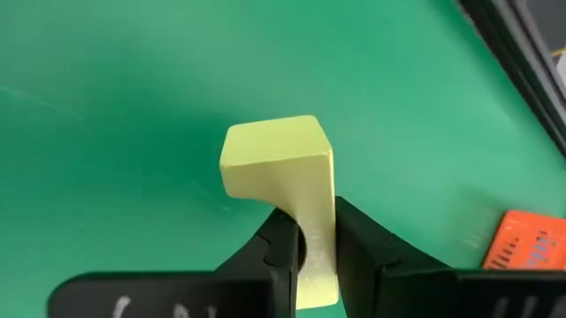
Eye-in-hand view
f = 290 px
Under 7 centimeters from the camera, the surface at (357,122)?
Nope.
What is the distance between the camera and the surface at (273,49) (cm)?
12.8 centimeters.
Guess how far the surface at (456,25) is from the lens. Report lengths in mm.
179 millimeters.
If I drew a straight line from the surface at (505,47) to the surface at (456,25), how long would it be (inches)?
1.9 inches.
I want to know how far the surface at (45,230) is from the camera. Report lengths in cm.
10.3 centimeters.
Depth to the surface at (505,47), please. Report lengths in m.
0.197 meters.
